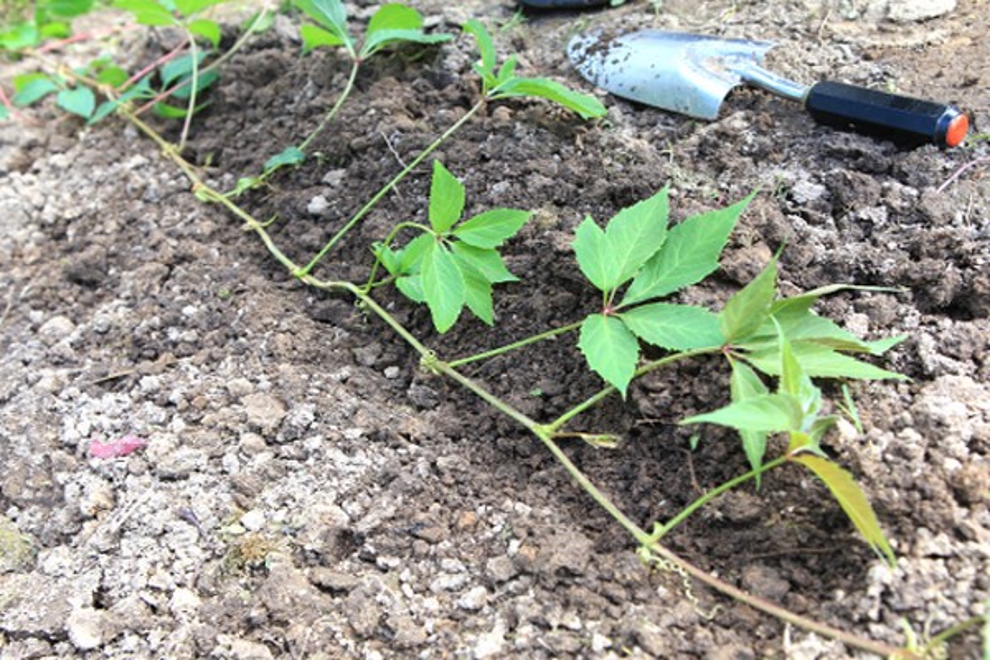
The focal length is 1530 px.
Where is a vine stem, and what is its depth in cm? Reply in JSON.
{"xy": [388, 188], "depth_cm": 102.4}
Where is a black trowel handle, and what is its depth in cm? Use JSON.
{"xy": [886, 114], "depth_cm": 99.9}
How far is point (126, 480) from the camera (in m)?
0.944
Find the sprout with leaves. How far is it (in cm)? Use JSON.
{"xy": [452, 254], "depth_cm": 93.6}
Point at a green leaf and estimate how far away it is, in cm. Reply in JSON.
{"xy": [819, 363], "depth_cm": 84.8}
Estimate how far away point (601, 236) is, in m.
0.904
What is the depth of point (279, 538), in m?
0.898
